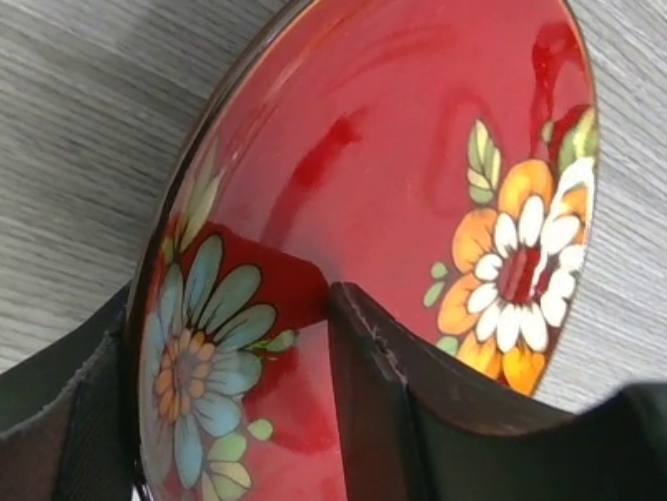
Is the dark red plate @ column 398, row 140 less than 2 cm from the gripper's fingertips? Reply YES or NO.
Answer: NO.
